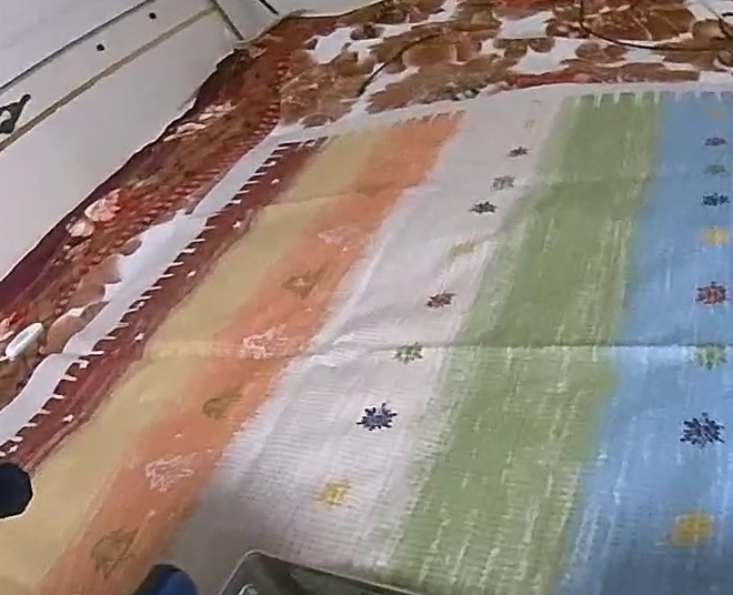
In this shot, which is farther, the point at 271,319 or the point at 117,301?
the point at 117,301

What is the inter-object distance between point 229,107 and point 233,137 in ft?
0.637

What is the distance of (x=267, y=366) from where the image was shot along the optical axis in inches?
19.32

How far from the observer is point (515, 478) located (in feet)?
1.097

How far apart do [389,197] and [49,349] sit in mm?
377

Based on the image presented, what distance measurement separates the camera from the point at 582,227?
1.626 ft

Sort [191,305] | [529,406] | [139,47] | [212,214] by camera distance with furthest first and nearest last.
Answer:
[139,47] > [212,214] > [191,305] > [529,406]

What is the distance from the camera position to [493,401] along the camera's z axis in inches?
15.14

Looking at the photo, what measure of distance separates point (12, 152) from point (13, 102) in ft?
0.305

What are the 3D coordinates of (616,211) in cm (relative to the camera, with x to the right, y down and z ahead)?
(18.9, -6.9, 49.7)

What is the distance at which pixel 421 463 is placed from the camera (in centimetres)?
36.6

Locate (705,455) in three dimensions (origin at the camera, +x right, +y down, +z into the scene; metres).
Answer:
(0.164, 0.075, 0.296)

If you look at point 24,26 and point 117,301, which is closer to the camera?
point 117,301

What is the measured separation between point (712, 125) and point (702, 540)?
0.447 m

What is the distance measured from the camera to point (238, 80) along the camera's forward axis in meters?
1.176

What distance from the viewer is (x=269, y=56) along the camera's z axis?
1.188 m

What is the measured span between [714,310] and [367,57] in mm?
798

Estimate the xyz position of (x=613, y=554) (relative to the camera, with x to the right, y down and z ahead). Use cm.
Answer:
(10.9, 11.5, 27.6)

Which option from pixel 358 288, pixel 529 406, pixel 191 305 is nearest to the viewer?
pixel 529 406

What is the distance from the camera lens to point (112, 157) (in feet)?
3.667

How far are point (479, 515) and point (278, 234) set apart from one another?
41.2 cm

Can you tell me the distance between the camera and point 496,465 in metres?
0.347

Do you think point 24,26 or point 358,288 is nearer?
point 358,288
